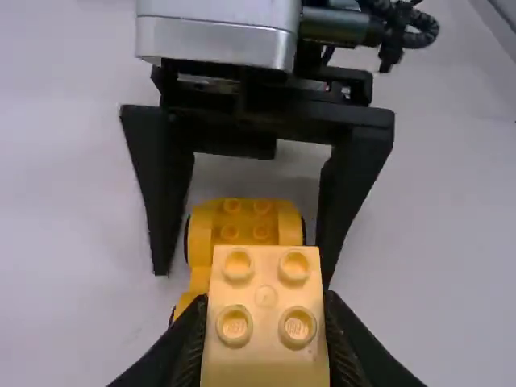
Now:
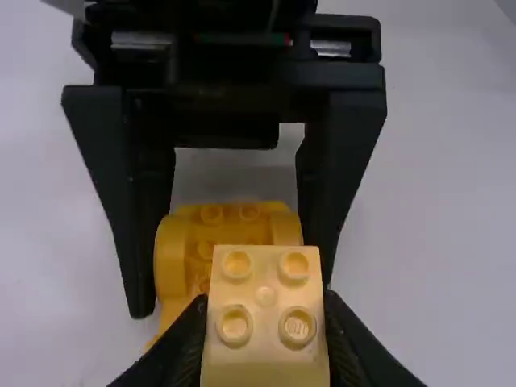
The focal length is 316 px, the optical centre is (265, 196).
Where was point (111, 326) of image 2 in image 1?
[160, 297]
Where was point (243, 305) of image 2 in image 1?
moved
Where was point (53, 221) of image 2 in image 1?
[116, 214]
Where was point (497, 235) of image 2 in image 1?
[483, 248]
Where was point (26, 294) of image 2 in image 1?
[96, 268]
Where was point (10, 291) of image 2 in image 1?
[85, 265]
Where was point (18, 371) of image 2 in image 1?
[92, 323]
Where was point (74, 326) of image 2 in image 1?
[132, 294]
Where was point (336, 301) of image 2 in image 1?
on the gripper
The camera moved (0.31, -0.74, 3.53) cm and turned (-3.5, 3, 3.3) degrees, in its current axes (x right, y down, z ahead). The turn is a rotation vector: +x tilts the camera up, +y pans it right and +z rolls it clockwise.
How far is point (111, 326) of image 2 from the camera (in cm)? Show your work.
Same point in image 1: (160, 297)
Lens distortion: small
With the camera's turn undone = (160, 297) rotated by (3.5, -3, -3.3) degrees = (149, 284)
Shift in y = 284 − 326 = -42 px
Pixels from centre = 284 − 196 = 88 px
Depth = (focal length × move down − pixels from centre × move ahead) ÷ shift = (316 × (-0.74) − 88 × 3.53) ÷ (-42) = (-233.84 − 310.64) ÷ (-42) = -544.48 ÷ (-42) = 13.0 cm
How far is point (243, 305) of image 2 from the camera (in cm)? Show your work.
Same point in image 1: it moved, so can't triangulate
Estimated depth ≈ 8.6 cm
